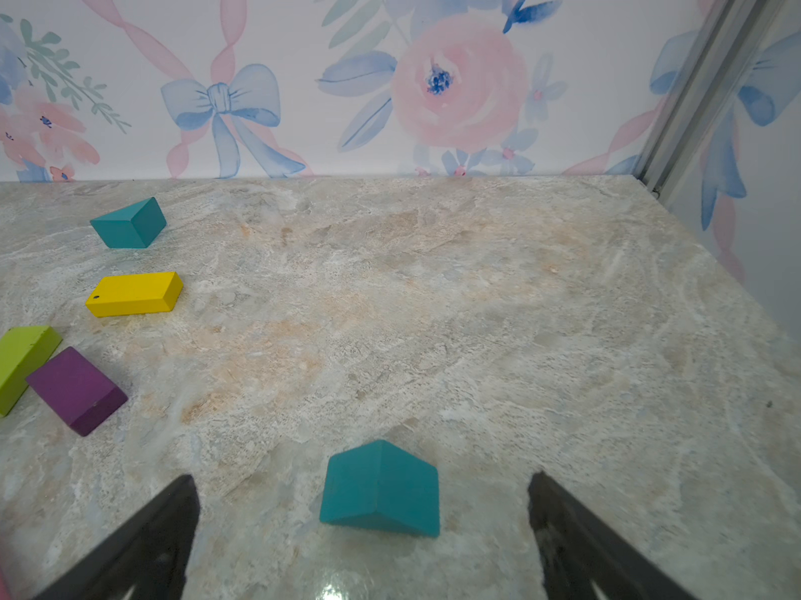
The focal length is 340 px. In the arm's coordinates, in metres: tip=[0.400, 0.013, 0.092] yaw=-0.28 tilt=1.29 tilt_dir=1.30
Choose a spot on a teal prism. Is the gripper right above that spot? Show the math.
Teal prism: at (379, 488)
Spot straight below the gripper: (378, 565)
Offset right in the image ≈ 0.002 m
Offset up in the image ≈ 0.019 m
Image right, in the arm's axes = (cos(yaw), sin(yaw)) = (cos(-0.28), sin(-0.28)) = (0.961, -0.276)
Image up, in the arm's axes = (-sin(yaw), cos(yaw)) = (0.276, 0.961)
Move = offset right * image right + offset up * image up = 0.002 * (0.961, -0.276) + 0.019 * (0.276, 0.961) = (0.007, 0.018) m
Goal = tip + move = (0.400, 0.013) + (0.007, 0.018) = (0.407, 0.031) m
Distance to move = sqrt(0.007^2 + 0.018^2) = 0.019 m
Lined up (within 0.02 m)? 0.019 < 0.02, so yes
